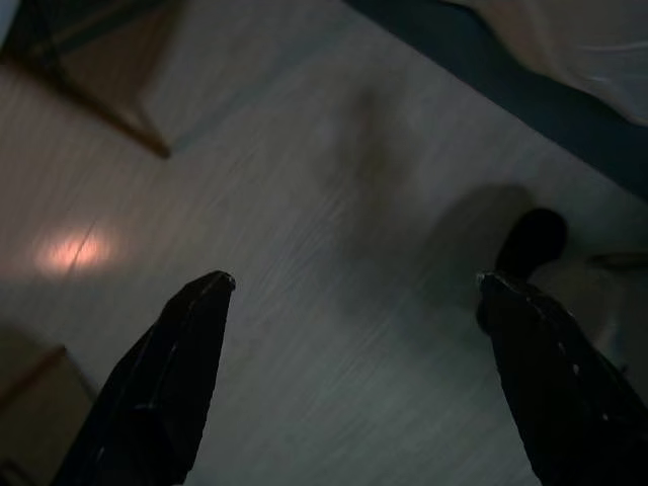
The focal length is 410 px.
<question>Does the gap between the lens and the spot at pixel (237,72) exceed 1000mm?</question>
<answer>no</answer>
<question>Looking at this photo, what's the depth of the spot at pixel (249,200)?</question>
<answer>656mm</answer>
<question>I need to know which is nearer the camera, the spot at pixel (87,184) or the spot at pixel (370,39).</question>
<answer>the spot at pixel (370,39)</answer>
